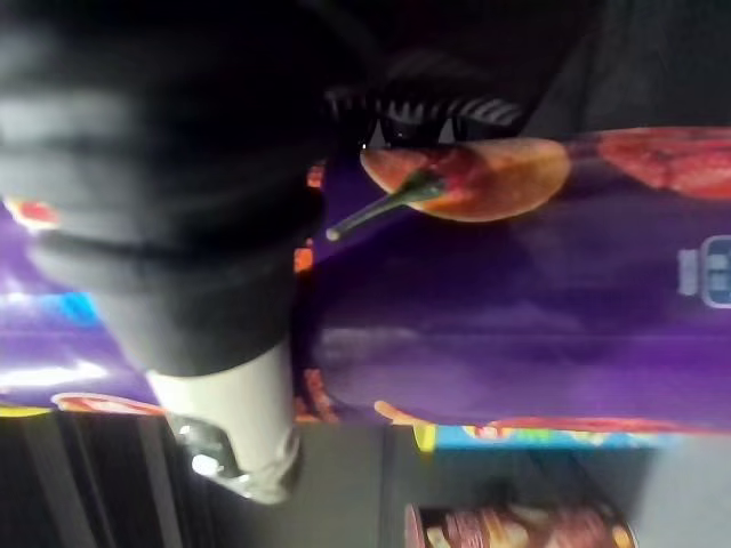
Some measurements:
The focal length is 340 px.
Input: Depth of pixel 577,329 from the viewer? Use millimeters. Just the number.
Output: 67
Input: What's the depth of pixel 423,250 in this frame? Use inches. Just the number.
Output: 3
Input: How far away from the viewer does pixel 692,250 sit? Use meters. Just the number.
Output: 0.07
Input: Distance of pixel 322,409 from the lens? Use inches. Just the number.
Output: 3
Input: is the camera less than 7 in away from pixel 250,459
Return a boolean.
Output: true
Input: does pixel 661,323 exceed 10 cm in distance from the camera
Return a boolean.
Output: false
